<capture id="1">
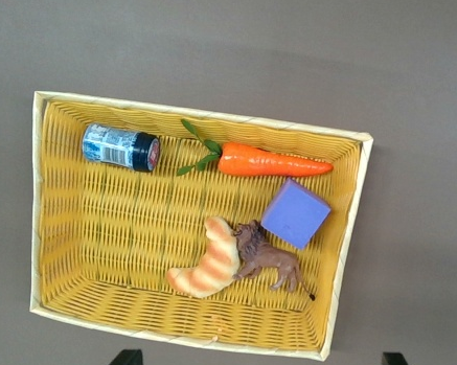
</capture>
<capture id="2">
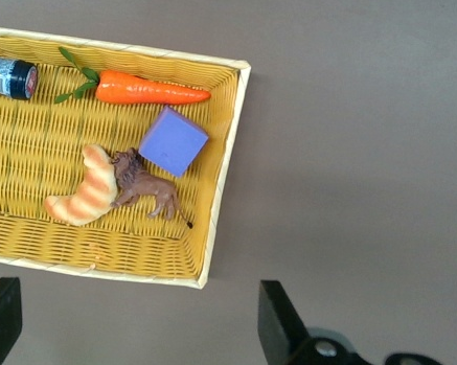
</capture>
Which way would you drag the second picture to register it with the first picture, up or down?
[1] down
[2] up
1

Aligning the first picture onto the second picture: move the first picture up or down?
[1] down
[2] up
2

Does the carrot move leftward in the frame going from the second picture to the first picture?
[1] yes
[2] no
2

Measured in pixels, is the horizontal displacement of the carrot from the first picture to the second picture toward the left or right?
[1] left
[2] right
1

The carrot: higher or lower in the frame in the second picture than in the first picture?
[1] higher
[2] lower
1

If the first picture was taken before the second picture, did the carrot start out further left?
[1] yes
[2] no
2

